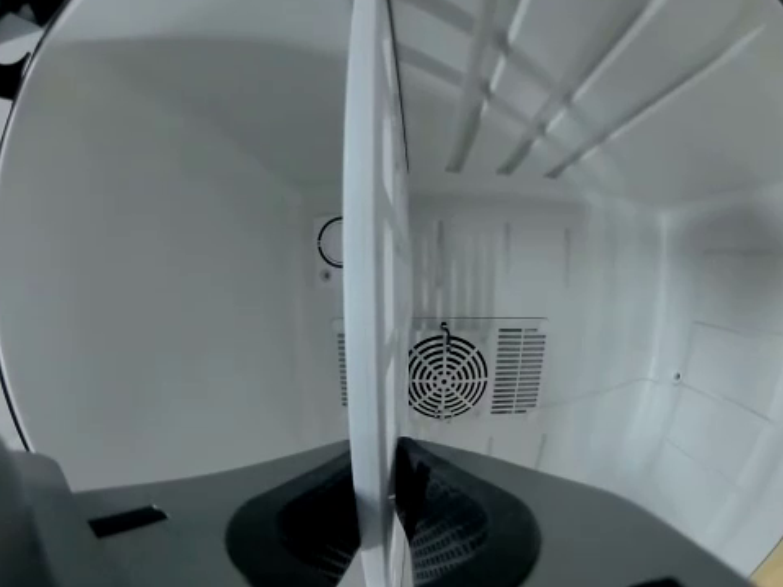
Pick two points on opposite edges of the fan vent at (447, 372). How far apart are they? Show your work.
Physical size ≈ 7.8 cm
Edges: (412, 407), (475, 345)
Size in pixels = sqrt((475 - 412)^2 + (407 - 345)^2) = 88 px
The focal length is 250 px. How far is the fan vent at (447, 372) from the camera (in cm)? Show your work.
Distance = focal length * physical size / size in pixels = 250 * 7.8 / 88 = 22.2 cm
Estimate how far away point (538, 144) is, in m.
0.127
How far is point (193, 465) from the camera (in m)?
0.122
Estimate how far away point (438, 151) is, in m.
0.142
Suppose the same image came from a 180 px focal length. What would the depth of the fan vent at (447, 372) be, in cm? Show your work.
Distance = focal length * physical size / size in pixels = 180 * 7.8 / 88 = 16.0 cm
